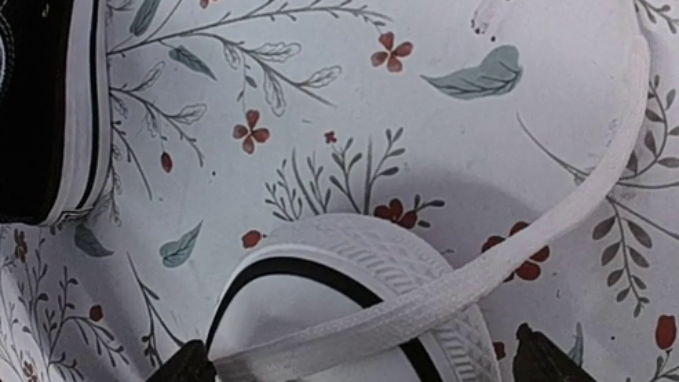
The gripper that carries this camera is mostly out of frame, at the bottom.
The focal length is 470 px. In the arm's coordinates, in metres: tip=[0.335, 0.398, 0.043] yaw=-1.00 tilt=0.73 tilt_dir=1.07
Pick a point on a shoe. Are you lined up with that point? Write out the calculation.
Shoe: at (33, 166)
Spot straight below the gripper: (364, 363)
Gap right in the image ≈ -0.142 m
Gap up in the image ≈ 0.049 m
Image right, in the arm's axes = (cos(yaw), sin(yaw)) = (cos(-1.00), sin(-1.00)) = (0.540, -0.841)
Image up, in the arm's axes = (-sin(yaw), cos(yaw)) = (0.841, 0.540)
Move = gap right × image right + gap up × image up = -0.142 × (0.540, -0.841) + 0.049 × (0.841, 0.540) = (-0.035, 0.146) m
Target = tip + move = (0.335, 0.398) + (-0.035, 0.146) = (0.300, 0.544) m
Length of the move = √((-0.035)² + 0.146²) = 0.150 m
Lined up (within 0.02 m)? 0.150 ≥ 0.02, so no
